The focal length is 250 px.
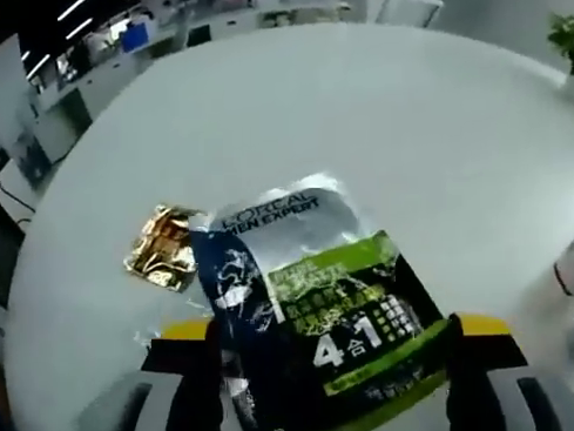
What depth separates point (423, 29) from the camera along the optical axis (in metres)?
0.642

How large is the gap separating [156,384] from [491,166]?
27.4 centimetres

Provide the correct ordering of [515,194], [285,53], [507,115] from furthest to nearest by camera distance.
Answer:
[285,53]
[507,115]
[515,194]

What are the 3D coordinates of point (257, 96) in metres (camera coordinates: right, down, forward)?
(-0.041, -0.149, 0.289)

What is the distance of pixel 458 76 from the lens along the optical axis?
0.306 metres

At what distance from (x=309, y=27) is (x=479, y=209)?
30.56 inches

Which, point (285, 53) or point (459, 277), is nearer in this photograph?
point (459, 277)

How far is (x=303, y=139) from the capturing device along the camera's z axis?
0.710 feet

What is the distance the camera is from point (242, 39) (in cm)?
61.2

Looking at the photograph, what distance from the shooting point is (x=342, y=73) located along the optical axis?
31.7cm

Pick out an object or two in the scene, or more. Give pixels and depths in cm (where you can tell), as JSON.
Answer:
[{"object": "flat sachet", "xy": [319, 318]}, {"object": "gold packet", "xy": [164, 247], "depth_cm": 16.3}]

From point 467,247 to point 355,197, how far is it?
84 millimetres

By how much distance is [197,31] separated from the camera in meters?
1.560

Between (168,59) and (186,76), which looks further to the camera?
(168,59)

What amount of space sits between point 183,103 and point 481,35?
2916mm

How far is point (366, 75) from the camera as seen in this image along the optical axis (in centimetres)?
30.5

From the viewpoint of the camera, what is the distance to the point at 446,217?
0.144 metres

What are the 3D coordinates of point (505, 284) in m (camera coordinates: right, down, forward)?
(0.133, 0.045, 0.105)
